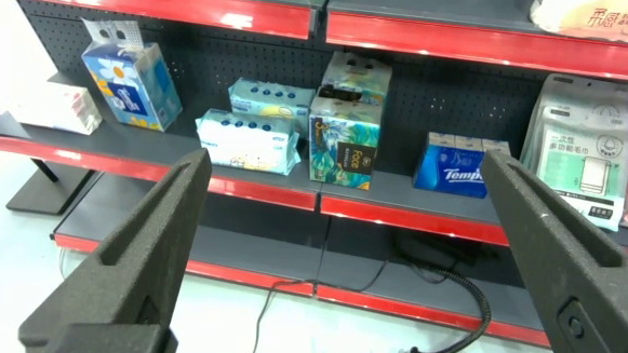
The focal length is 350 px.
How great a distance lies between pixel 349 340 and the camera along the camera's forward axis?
0.967 meters

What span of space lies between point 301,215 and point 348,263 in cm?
21.1

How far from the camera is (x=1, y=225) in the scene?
3.933 ft

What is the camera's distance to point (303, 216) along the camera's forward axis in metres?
1.099

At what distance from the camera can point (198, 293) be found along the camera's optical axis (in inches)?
41.37

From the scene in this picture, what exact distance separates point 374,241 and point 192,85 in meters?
0.670

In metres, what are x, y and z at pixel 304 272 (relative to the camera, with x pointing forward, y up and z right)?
(0.983, -0.267, -0.026)

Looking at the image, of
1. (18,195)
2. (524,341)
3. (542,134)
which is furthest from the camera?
(18,195)

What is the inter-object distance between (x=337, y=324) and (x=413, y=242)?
1.053 feet

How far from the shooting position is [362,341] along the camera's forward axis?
964mm

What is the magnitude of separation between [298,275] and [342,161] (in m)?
0.420

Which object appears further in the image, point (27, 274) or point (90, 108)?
point (27, 274)

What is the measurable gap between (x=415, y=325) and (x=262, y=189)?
60.0 centimetres

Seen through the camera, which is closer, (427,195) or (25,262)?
(427,195)

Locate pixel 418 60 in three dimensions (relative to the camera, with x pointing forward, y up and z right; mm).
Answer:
(772, 253, 230)

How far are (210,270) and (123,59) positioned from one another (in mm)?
574

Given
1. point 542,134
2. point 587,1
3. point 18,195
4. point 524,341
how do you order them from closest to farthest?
point 587,1 < point 542,134 < point 524,341 < point 18,195

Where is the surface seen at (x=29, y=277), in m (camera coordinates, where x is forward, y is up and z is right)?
(1.080, -0.305, -0.853)

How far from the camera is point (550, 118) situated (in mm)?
720

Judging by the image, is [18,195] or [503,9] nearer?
[503,9]

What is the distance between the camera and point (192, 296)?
104.4cm

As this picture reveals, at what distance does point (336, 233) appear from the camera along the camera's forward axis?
1063 millimetres

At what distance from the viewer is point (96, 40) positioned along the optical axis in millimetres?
767
